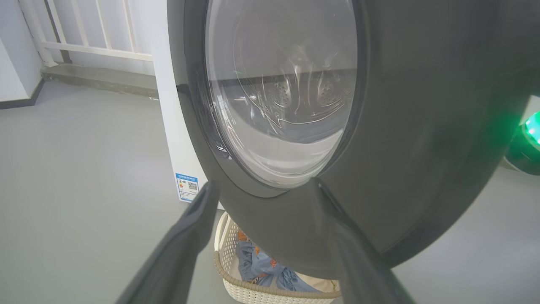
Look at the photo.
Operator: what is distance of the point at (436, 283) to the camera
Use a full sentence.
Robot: The camera's distance to the point at (436, 283) comes out to 554 millimeters.
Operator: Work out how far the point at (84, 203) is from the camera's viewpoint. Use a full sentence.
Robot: Relative to the camera, the point at (84, 203) sits at a depth of 634 millimeters.
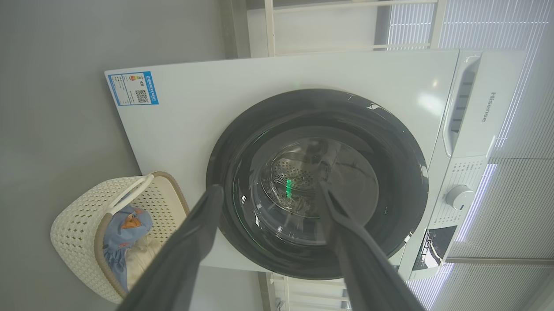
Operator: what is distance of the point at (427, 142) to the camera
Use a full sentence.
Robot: The camera's distance to the point at (427, 142) comes out to 429 millimeters.
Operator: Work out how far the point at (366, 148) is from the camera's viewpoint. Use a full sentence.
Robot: Relative to the camera, the point at (366, 148) sits at a depth of 423 millimeters.
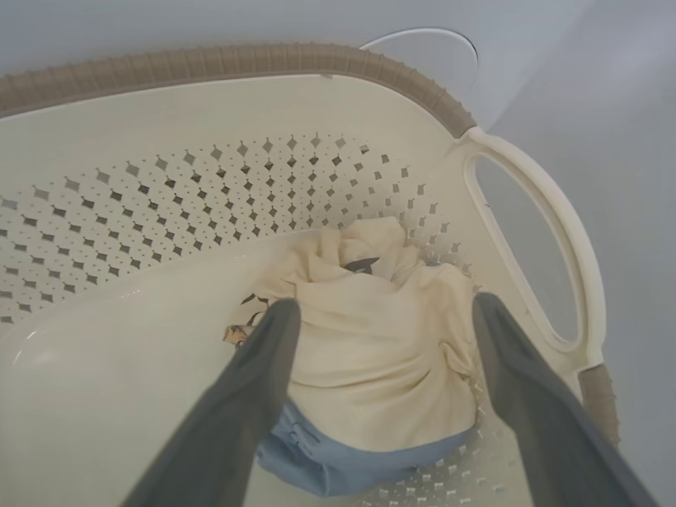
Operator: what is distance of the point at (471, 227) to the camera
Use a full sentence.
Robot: The camera's distance to the point at (471, 227) comes out to 192 millimeters.
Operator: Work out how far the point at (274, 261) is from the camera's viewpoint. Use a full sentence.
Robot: Relative to the camera, the point at (274, 261) sits at a depth of 275 millimeters.
